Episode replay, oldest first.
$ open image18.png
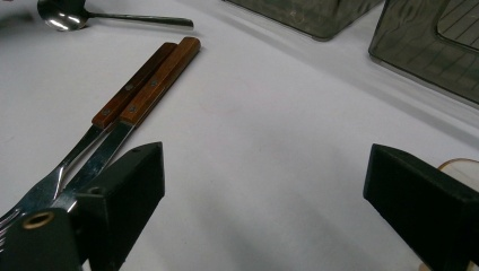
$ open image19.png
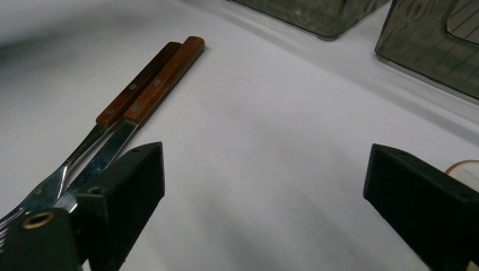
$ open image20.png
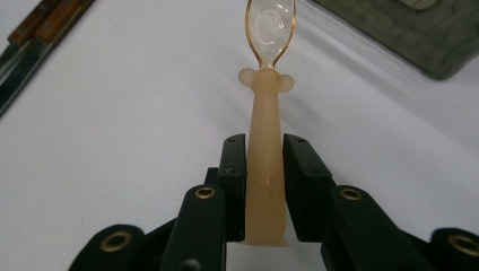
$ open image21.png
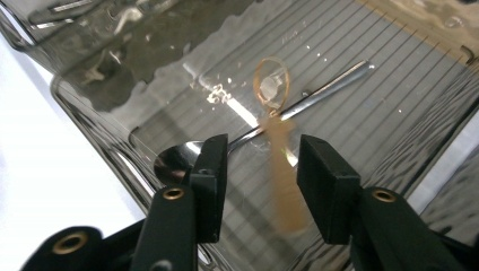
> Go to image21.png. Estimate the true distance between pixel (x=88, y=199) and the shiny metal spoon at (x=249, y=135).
126 mm
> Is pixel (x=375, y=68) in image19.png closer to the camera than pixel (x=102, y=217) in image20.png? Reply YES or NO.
NO
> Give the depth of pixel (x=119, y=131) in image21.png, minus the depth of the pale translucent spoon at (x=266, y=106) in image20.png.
100 mm
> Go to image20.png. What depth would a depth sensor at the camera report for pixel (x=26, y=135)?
159 mm
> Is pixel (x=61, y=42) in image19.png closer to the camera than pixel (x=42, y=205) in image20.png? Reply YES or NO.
NO
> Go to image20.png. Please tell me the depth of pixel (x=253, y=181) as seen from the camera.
84 mm
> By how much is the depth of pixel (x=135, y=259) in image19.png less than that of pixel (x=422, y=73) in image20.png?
34 mm
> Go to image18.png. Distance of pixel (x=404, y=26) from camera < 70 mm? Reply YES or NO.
NO
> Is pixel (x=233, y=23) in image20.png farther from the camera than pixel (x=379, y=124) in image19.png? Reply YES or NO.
YES
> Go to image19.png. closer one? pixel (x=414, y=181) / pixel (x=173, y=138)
Pixel (x=414, y=181)
